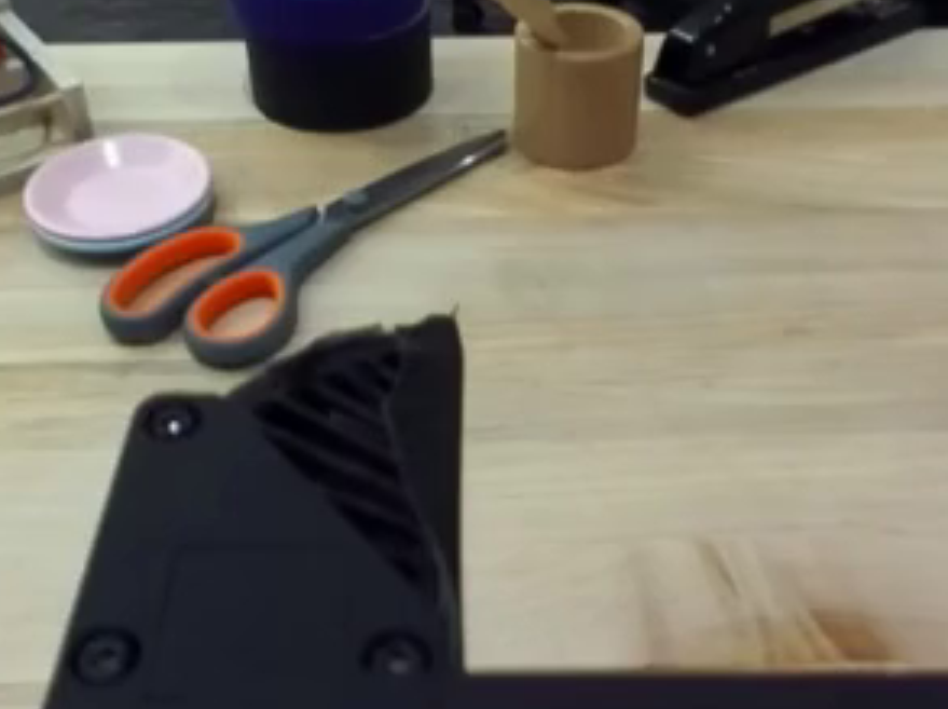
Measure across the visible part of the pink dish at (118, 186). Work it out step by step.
Actual span: about 7.9 cm
Opposite edges: (27, 186), (208, 186)
Apparent span = 208 - 27 = 181 px
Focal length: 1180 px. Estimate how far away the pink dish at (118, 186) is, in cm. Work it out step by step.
Depth = focal length * actual span / apparent span = 1180 * 7.9 / 181 = 51.5 cm
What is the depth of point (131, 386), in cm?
43.5
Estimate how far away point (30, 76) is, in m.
0.59
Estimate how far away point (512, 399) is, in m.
0.43
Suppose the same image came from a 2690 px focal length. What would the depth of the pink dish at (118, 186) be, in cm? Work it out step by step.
Depth = focal length * actual span / apparent span = 2690 * 7.9 / 181 = 117.4 cm
